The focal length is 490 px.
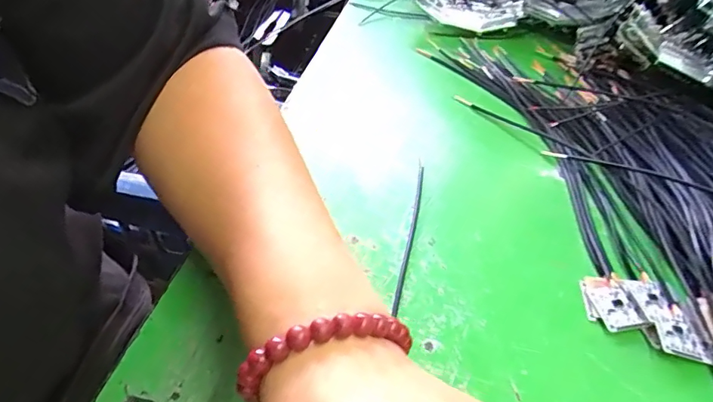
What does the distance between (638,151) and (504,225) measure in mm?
120

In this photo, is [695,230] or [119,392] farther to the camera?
[695,230]

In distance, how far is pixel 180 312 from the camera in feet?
0.831

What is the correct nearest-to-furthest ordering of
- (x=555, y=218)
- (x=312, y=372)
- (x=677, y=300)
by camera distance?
(x=312, y=372), (x=677, y=300), (x=555, y=218)

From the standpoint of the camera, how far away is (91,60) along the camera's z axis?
203mm

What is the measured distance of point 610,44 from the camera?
0.403 metres

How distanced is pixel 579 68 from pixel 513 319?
0.268 metres

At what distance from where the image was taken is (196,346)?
0.784 feet

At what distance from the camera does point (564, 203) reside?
0.314 metres

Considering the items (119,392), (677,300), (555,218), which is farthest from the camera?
(555,218)

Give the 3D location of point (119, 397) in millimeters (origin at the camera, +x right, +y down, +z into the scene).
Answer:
(-107, 88, 221)

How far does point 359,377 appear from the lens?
0.154 meters

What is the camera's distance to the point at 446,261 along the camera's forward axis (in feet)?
0.913

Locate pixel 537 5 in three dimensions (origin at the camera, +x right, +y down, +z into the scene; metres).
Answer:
(0.171, -0.184, 0.463)

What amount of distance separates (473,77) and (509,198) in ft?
0.476

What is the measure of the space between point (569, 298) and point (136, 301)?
0.258 m

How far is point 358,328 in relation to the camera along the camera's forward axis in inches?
6.51

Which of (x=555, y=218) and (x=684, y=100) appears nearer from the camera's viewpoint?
(x=555, y=218)

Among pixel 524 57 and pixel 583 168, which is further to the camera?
pixel 524 57

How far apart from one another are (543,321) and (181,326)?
185 mm

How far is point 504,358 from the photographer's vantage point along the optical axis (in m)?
0.238

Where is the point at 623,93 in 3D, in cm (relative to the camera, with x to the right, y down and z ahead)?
(20.9, -8.4, 38.4)

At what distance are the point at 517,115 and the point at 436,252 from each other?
16.1 centimetres
